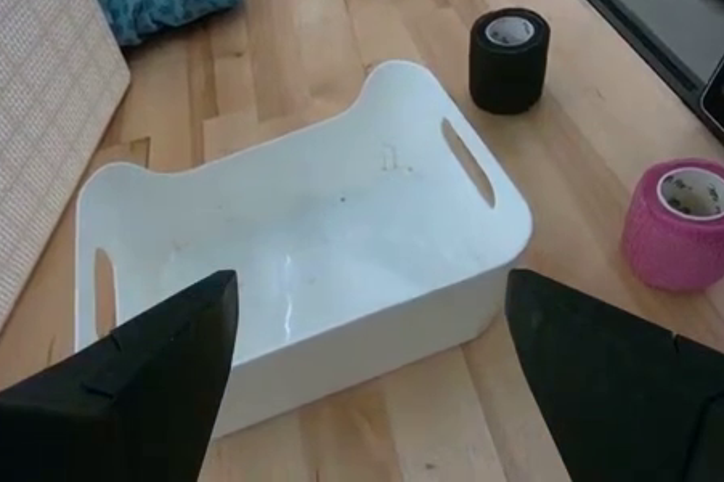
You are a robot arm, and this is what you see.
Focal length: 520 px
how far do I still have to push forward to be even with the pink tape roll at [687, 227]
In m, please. 0.110 m
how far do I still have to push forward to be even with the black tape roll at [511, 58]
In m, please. 0.233 m
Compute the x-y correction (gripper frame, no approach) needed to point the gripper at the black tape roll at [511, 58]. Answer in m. right: 0.102 m, then up: 0.027 m
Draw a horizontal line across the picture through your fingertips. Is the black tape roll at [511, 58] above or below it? above
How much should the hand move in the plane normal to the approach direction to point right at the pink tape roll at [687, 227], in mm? right: 146 mm, then down: 33 mm
